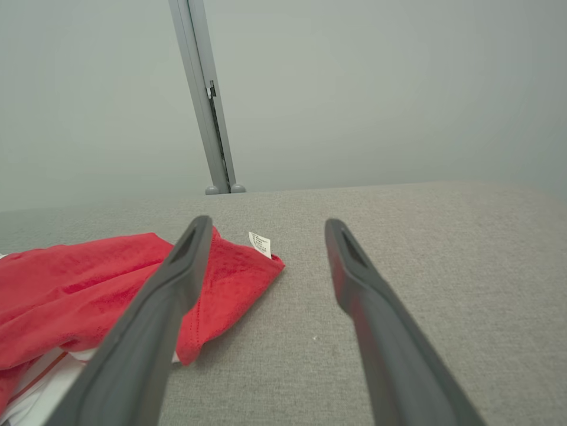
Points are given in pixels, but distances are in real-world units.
measured distance the spot at pixel 377,139 to the spot at pixel 395,138:
41 millimetres
nearest pick (the spot at pixel 119,272, the spot at pixel 204,71):
the spot at pixel 119,272
depth reading for the spot at pixel 466,379:
193 millimetres
the spot at pixel 395,138 distance to camera:
670 millimetres
the spot at pixel 201,228 depth (from camera):
95 millimetres
the spot at pixel 201,228 → the spot at pixel 119,272 length:
205 millimetres
depth at the spot at pixel 377,139:
674 millimetres
the spot at pixel 46,96 distance from viewpoint:
653 millimetres
